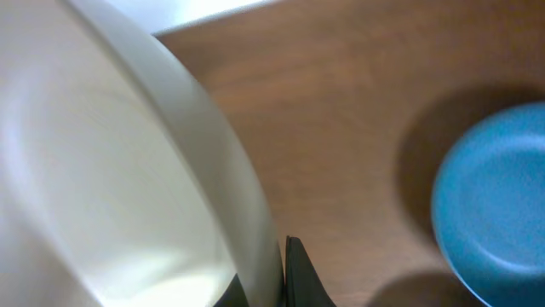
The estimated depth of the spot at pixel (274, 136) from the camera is 0.350 m.
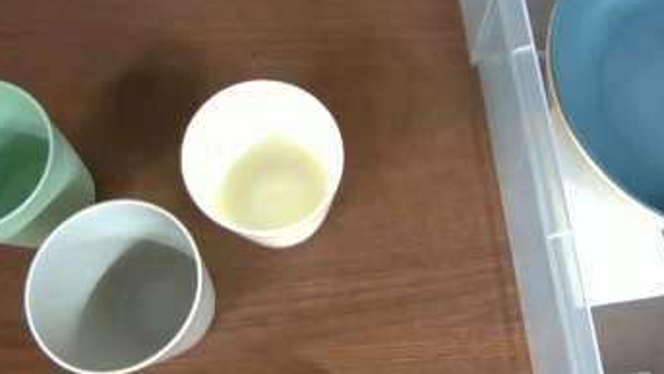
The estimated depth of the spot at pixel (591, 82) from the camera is 0.372 m.
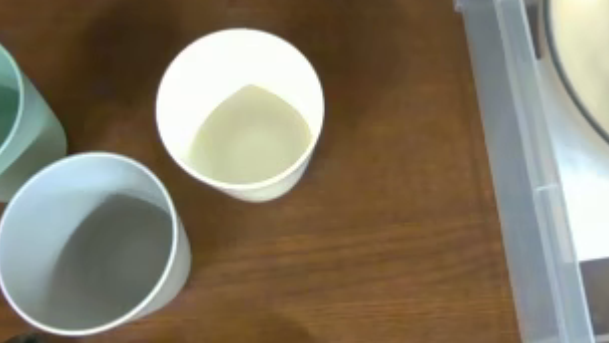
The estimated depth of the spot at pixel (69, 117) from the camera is 0.396 m.
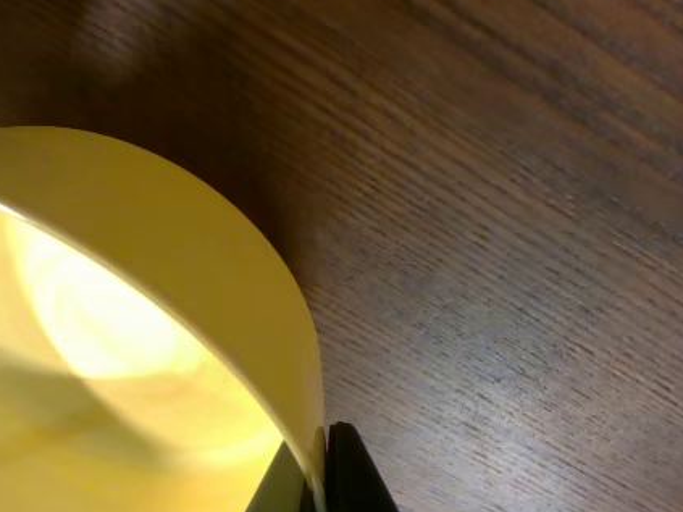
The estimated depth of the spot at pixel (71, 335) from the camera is 0.133 m.
